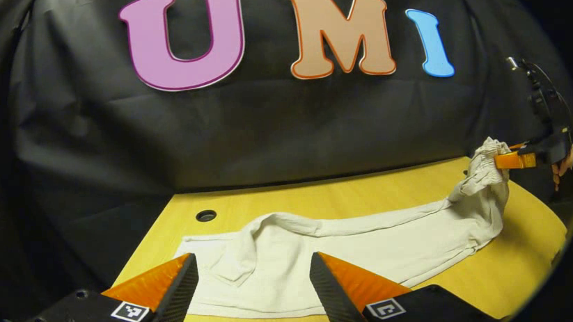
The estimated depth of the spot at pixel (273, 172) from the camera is 59.5 cm.
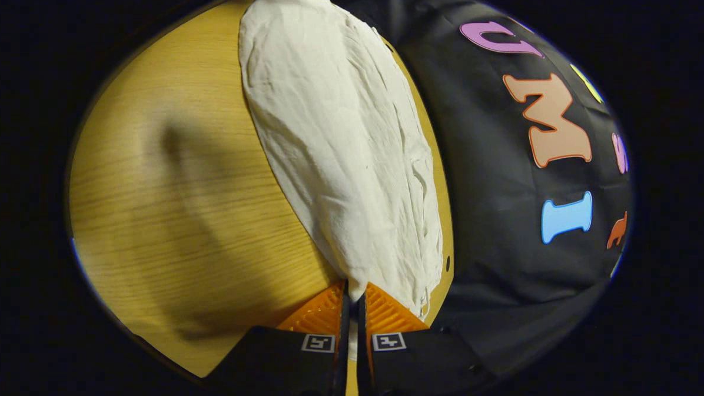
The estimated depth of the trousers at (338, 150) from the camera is 14.5 cm.
